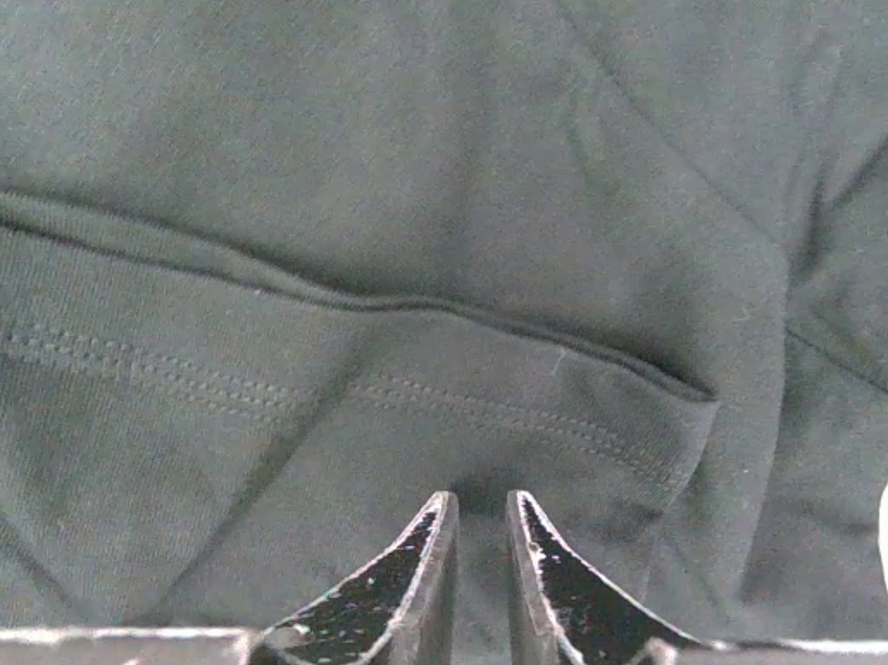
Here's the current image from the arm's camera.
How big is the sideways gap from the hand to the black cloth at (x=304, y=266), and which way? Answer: 1.4 inches to the left
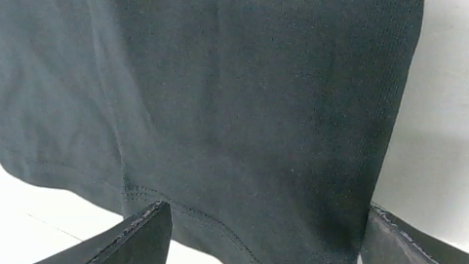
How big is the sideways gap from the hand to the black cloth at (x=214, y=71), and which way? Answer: 0.8 inches to the left
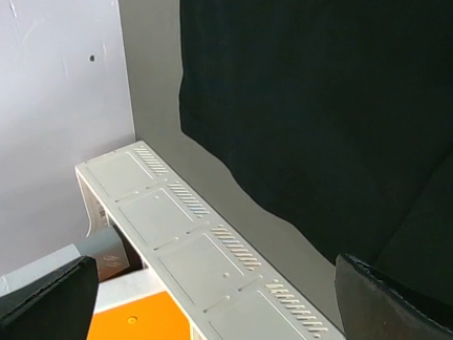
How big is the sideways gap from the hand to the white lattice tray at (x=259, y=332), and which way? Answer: 1.4 inches to the right
